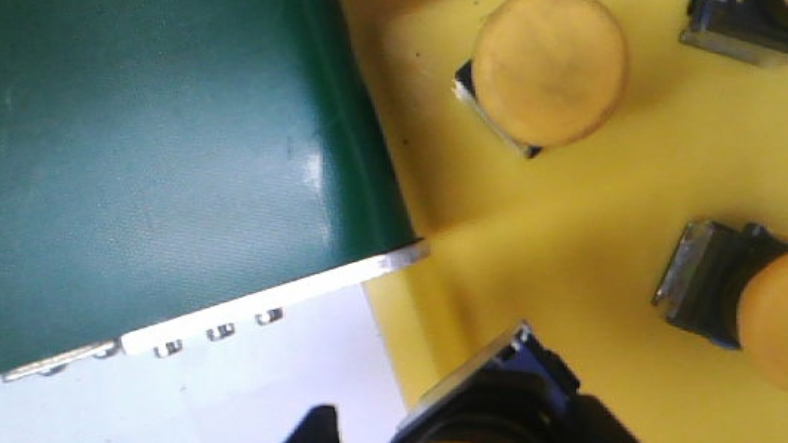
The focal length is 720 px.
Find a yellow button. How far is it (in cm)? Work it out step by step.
Location: (548, 61)
Endpoints: (473, 66), (625, 66)
Size in the image = 625 − 473 = 152 px
Physical size ≈ 3.8 cm
Depth = focal length × physical size / size in the image = 720 × 3.8 / 152 = 18.0 cm
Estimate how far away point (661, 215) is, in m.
0.262
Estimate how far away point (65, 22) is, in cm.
18.3
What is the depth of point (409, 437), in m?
0.114
